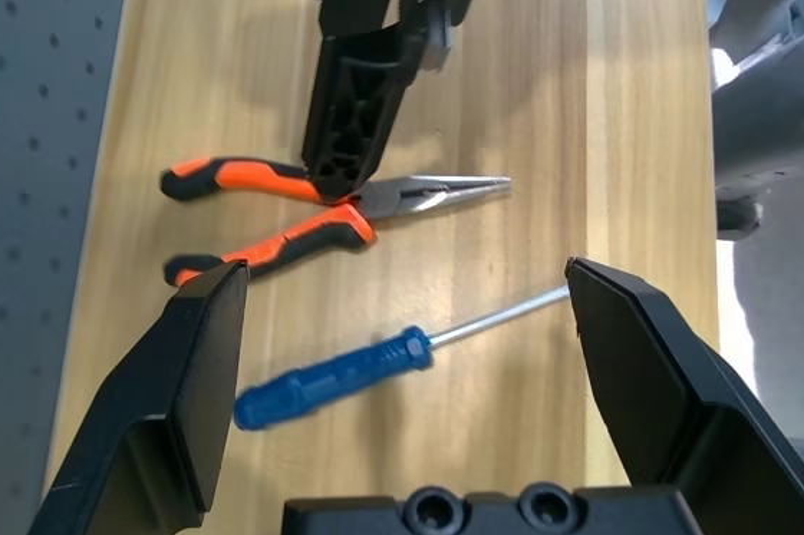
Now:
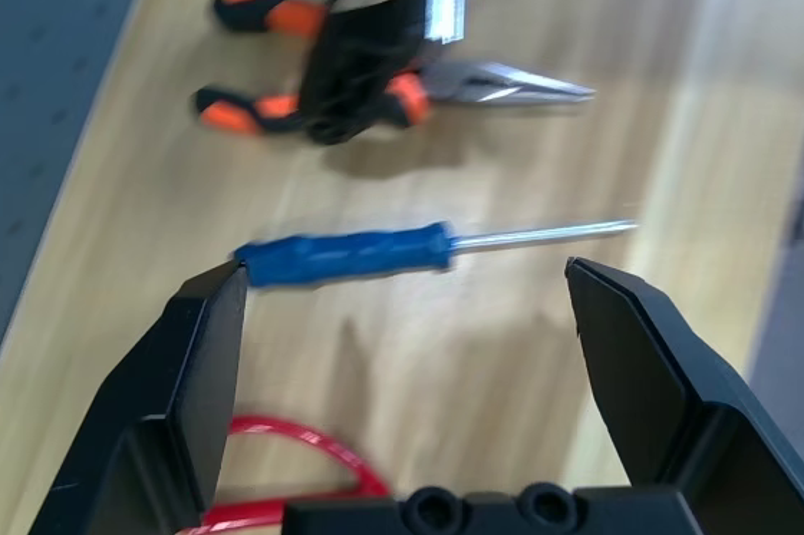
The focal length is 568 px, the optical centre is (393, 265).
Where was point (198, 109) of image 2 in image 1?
[168, 279]
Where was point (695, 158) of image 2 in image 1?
[619, 212]
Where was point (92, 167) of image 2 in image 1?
[85, 352]
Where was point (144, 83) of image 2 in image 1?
[116, 265]
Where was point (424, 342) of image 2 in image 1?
[426, 440]
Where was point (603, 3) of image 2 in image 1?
[501, 99]
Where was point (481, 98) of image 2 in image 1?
[419, 207]
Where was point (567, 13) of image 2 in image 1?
[473, 115]
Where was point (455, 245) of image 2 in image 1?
[431, 344]
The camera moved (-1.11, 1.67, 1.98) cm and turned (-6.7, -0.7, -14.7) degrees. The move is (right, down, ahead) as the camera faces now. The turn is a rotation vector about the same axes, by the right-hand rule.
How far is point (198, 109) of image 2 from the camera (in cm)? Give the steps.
In image 1: (168, 279)
Lens distortion: small
With the camera's turn undone = (168, 279) rotated by (6.7, 0.7, 14.7) degrees = (186, 156)
Disparity in y = 156 − 109 = 47 px
Pixels from centre = 156 − 265 = -109 px
Depth = (focal length × move down − pixels from centre × move ahead) ÷ disparity = (568 × 1.67 − (-109) × 1.98) ÷ 47 = (948.56 − (-215.82)) ÷ 47 = 1164.38 ÷ 47 = 24.8 cm
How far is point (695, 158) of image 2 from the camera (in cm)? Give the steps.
In image 1: (619, 212)
Lens distortion: small
With the camera's turn undone = (619, 212) rotated by (6.7, 0.7, 14.7) degrees = (644, 206)
Disparity in x = 644 − 695 = -51 px
Pixels from centre = 644 − 393 = 251 px
Depth = (focal length × move right − pixels from centre × move ahead) ÷ disparity = (568 × (-1.11) − 251 × 1.98) ÷ (-51) = (-630.48 − 496.98) ÷ (-51) = -1127.46 ÷ (-51) = 22.1 cm
